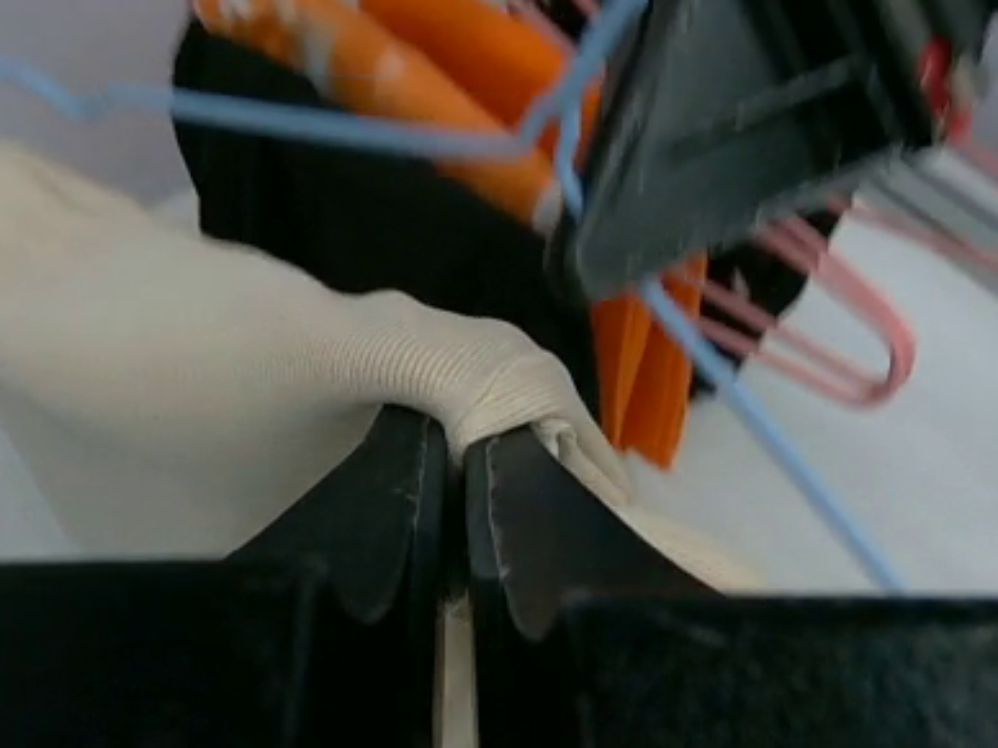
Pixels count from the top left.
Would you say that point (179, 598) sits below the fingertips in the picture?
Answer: Yes.
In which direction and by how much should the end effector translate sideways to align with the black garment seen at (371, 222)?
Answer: Looks like 1.5 inches left.
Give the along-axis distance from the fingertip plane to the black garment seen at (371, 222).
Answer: Estimated 8.3 inches.
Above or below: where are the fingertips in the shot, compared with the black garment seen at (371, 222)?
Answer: In the shot, the fingertips are below the black garment seen at (371, 222).
